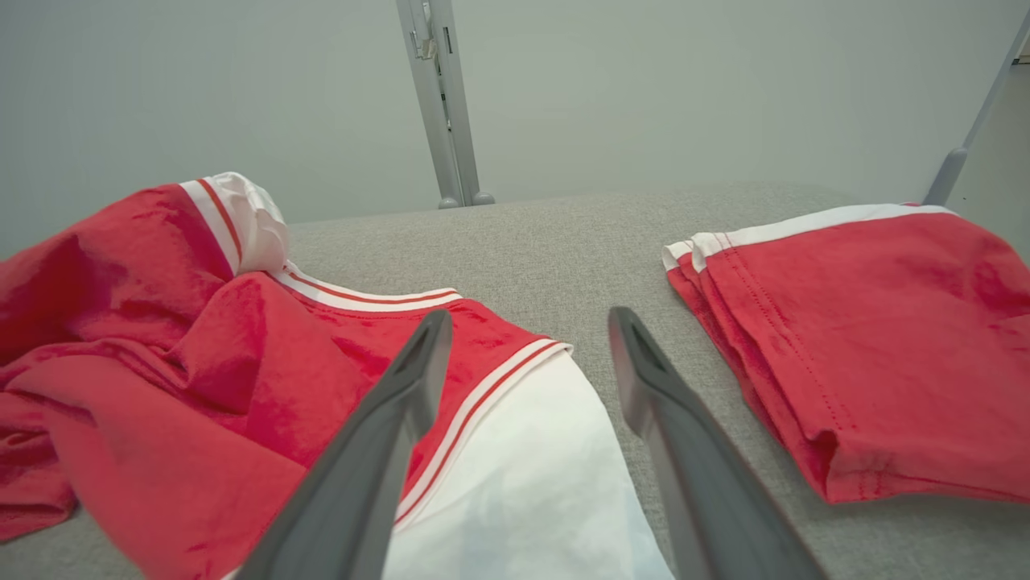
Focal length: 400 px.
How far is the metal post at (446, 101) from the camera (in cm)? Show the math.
Actual span ≈ 6.7 cm
Edges: (420, 107), (465, 97)
Span in pixels = √((465 - 420)² + (107 - 97)²) = 46 px
Distance from the camera = focal length × actual span / span in pixels = 400 × 6.7 / 46 = 58.3 cm
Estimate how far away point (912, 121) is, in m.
0.584
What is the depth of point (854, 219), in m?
0.207
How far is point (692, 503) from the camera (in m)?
0.063
